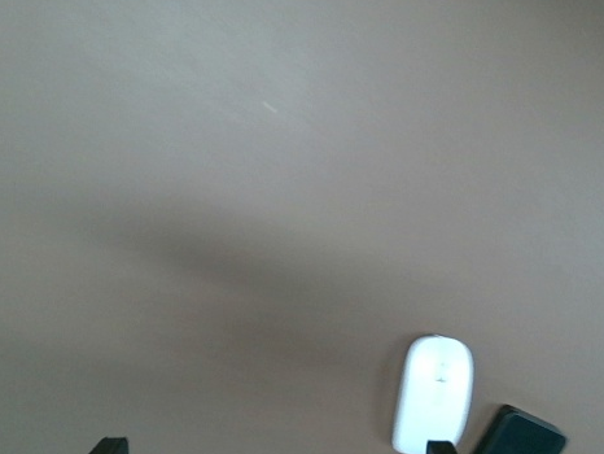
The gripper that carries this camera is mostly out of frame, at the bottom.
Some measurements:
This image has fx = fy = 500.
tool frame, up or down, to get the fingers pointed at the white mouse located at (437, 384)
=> down
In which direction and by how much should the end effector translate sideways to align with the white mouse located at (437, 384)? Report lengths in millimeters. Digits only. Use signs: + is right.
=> 119
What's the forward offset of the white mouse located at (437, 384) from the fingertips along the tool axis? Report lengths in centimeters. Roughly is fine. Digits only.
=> 26
